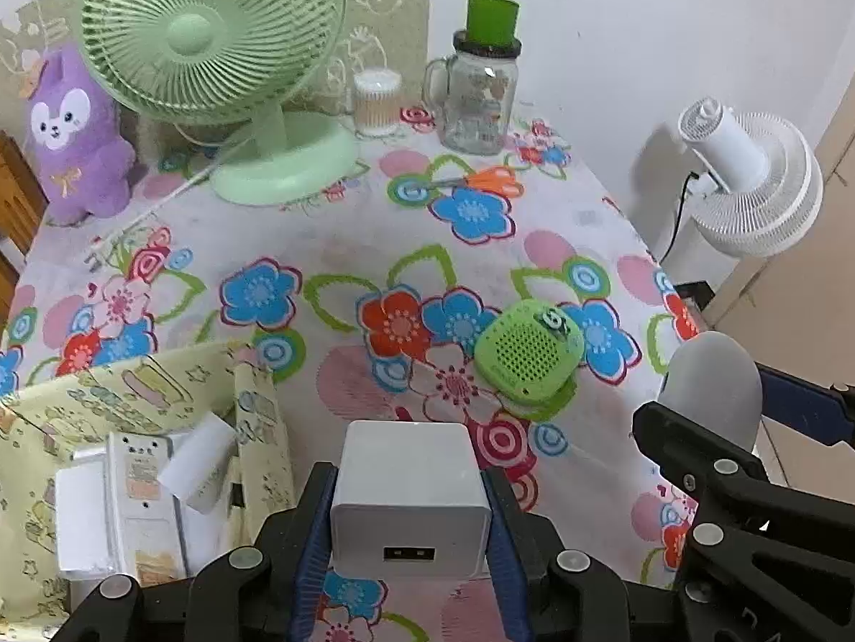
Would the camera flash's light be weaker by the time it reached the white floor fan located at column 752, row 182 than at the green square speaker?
yes

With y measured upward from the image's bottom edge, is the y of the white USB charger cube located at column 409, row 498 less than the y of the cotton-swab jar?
yes

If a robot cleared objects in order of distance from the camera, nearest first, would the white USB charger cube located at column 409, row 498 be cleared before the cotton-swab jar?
yes

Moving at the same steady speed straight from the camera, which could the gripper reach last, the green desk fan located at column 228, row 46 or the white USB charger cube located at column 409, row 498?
the green desk fan

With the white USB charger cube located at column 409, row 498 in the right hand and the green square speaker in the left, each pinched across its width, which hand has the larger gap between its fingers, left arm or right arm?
left arm

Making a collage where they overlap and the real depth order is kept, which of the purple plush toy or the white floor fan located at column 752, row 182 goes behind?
the white floor fan

